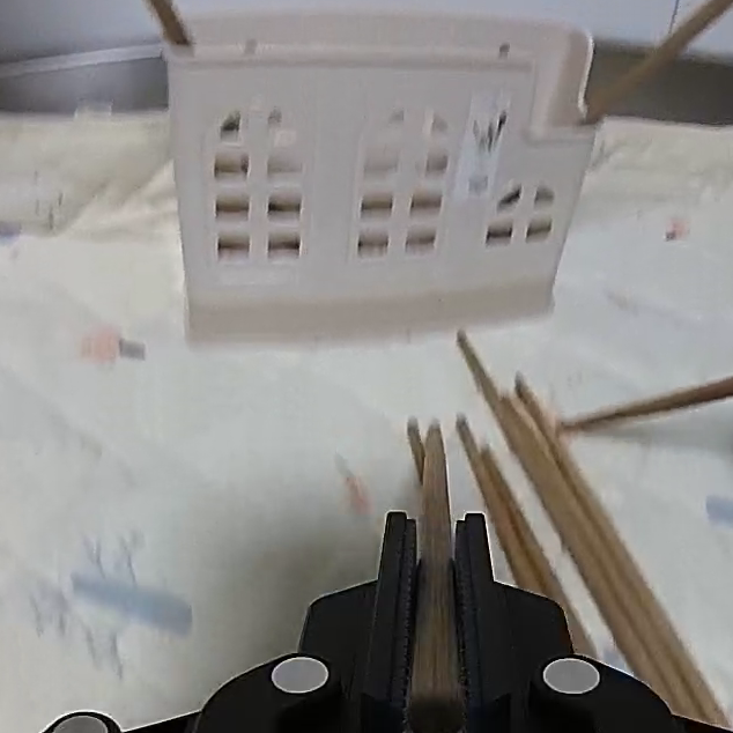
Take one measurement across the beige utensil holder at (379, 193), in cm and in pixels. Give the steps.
Physical size: about 15.4 cm
Edges: (369, 13), (369, 337)
Size in the image = 337 - 13 = 324 px
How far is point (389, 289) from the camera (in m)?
0.330
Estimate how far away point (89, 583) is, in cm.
22.2
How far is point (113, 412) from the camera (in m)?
0.283
